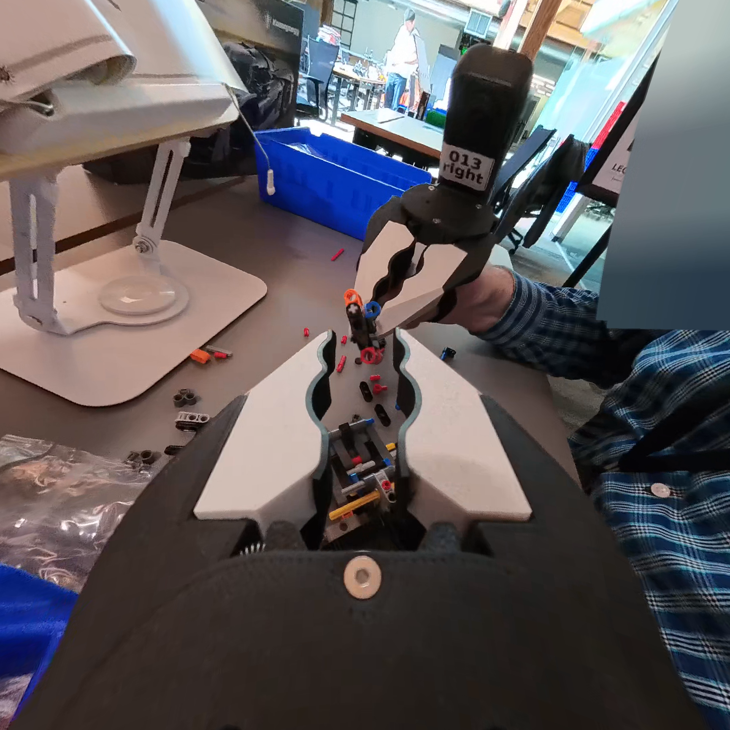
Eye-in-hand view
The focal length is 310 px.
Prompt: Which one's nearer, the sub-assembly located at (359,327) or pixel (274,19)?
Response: The sub-assembly located at (359,327)

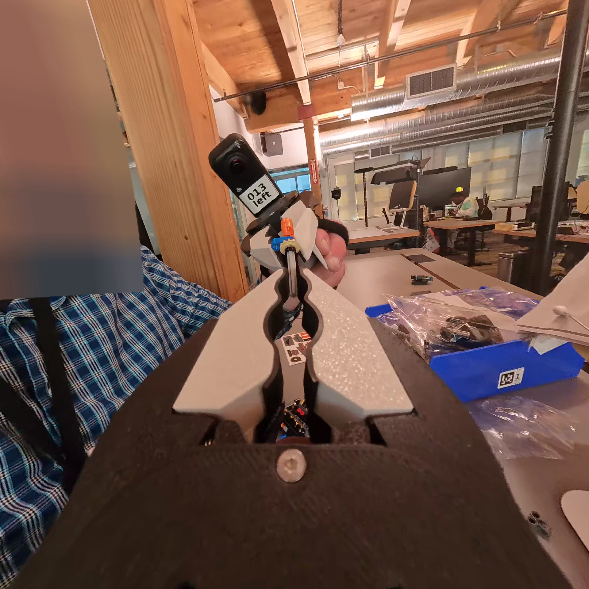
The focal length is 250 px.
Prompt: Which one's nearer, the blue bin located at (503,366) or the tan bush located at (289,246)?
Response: The tan bush

